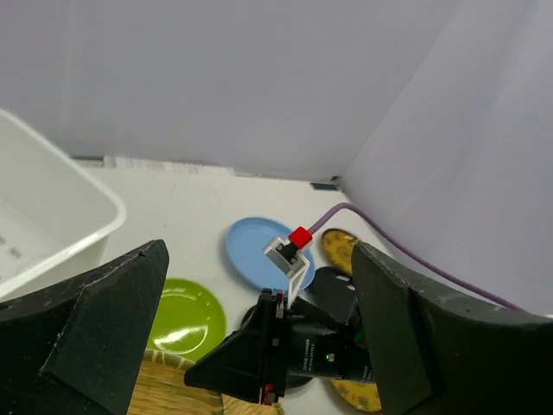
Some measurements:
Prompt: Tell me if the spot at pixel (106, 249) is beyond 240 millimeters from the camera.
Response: yep

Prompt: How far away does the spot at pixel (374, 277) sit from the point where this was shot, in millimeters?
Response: 117 millimeters from the camera.

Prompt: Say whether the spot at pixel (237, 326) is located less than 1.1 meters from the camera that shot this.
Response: yep

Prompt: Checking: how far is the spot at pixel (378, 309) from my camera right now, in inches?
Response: Somewhere near 4.4 inches.

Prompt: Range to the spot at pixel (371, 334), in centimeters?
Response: Depth: 12.0 centimeters.

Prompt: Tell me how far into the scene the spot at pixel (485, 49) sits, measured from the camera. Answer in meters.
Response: Roughly 0.784 meters.

